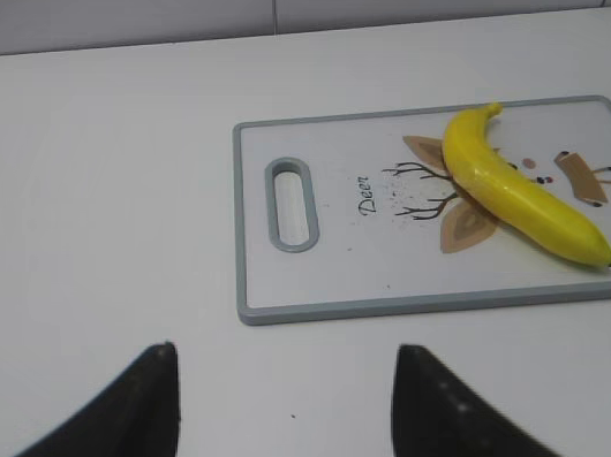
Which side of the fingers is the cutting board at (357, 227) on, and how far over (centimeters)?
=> Right 6.2 cm.
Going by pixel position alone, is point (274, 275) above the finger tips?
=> Yes.
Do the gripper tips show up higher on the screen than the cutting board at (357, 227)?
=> No.
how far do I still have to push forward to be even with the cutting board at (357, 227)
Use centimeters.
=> About 33.2 cm.
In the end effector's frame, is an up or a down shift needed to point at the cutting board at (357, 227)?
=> Down.
